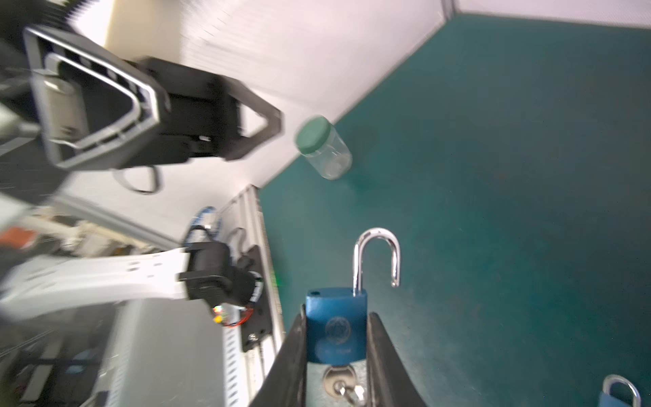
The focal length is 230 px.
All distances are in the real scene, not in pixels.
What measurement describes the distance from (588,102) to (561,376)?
34.5cm

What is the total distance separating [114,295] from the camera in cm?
32.0

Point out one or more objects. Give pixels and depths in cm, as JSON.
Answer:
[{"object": "blue padlock", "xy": [334, 327], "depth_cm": 8.5}]

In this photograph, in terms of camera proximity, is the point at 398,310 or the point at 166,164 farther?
the point at 398,310

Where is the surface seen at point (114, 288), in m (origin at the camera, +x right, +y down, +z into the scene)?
(-0.311, 0.121, 0.318)

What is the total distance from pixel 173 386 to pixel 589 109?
84.1cm

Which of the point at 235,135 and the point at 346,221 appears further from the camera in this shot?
the point at 346,221

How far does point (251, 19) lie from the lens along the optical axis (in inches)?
18.85

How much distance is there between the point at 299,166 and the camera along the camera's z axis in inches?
24.43

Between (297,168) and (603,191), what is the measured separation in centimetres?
55.3

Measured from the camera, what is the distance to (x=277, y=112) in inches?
6.53

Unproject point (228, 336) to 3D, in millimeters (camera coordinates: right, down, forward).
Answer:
(-215, 257, 448)

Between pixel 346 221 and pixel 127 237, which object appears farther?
pixel 127 237

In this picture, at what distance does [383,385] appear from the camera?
0.192ft

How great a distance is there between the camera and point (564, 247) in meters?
0.265

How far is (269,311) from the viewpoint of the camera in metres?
0.425

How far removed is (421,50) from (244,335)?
74.3cm

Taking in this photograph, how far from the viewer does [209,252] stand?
0.384 meters
